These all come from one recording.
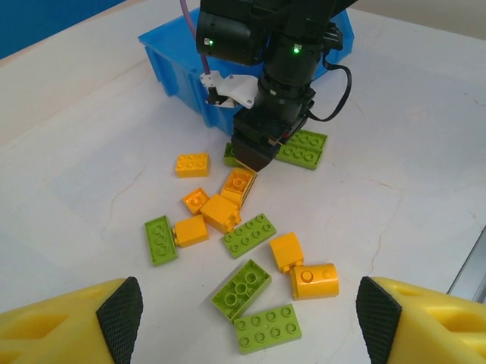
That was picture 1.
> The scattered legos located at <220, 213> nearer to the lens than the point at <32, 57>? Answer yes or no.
Yes
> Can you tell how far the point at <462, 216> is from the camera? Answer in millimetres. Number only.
366
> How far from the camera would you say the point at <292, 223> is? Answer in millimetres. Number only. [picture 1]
388
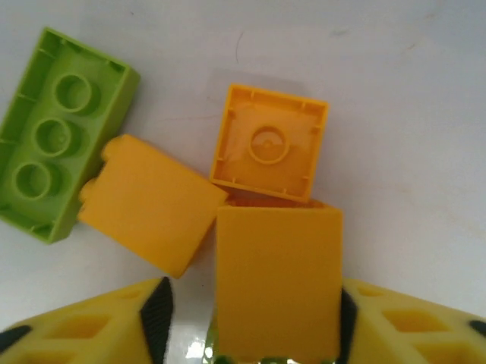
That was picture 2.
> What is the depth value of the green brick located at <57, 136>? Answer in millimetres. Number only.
99
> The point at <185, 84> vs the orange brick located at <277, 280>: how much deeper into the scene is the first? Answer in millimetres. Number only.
33
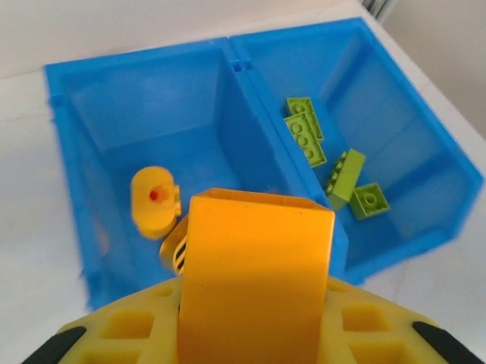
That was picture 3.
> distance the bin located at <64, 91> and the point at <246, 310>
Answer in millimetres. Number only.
230
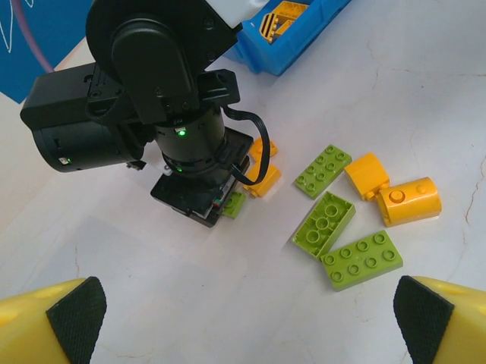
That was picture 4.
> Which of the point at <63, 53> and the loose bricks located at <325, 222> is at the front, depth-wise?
loose bricks located at <325, 222>
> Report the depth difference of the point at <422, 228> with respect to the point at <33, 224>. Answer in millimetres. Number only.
-280
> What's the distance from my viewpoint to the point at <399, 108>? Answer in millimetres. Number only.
343
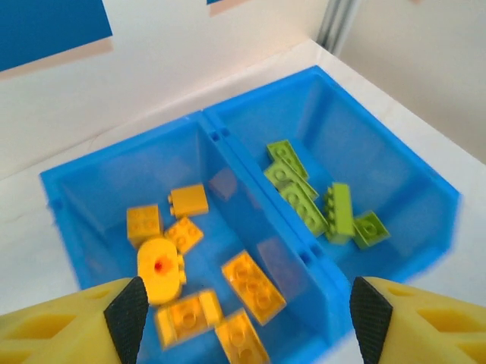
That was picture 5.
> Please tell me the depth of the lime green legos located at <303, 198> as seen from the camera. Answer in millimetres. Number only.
351
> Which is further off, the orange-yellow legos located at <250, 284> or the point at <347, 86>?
point at <347, 86>
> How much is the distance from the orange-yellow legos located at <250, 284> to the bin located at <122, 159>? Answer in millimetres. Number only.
171
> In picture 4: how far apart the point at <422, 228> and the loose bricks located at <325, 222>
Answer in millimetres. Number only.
86
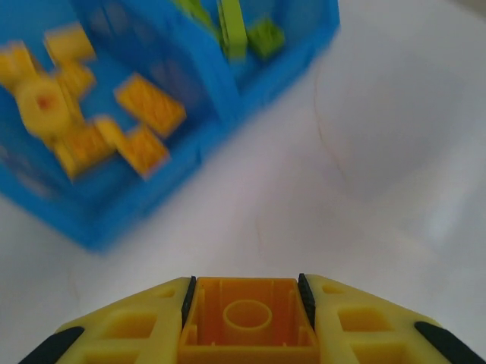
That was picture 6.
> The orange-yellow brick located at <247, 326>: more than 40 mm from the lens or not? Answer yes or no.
Yes
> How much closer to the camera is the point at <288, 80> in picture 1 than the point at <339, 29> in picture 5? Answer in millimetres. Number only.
244
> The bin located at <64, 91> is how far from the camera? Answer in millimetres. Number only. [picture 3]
224
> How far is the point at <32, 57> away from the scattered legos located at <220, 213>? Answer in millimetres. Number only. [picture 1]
462
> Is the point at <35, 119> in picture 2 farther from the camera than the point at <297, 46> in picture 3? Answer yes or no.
No
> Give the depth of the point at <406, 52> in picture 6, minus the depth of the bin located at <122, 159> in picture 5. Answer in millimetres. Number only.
99
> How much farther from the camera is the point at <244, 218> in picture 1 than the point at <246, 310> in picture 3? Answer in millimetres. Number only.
336
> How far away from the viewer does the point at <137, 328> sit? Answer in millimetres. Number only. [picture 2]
67
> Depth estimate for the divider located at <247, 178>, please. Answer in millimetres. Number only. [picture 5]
257
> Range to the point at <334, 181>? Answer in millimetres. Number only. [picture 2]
104
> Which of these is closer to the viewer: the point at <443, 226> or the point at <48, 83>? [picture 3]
point at <48, 83>
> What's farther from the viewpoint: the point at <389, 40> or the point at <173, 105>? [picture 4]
point at <389, 40>
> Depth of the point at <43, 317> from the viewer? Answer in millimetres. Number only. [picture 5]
69
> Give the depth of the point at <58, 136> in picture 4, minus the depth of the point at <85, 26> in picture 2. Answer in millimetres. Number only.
94
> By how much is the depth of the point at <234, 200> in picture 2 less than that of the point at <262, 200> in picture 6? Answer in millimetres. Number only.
190
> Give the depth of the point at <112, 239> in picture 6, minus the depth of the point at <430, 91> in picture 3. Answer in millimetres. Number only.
-229
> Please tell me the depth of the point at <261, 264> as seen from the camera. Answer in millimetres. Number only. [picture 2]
73
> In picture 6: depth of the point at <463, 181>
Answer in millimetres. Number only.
312
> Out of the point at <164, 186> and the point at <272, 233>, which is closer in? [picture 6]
point at <164, 186>
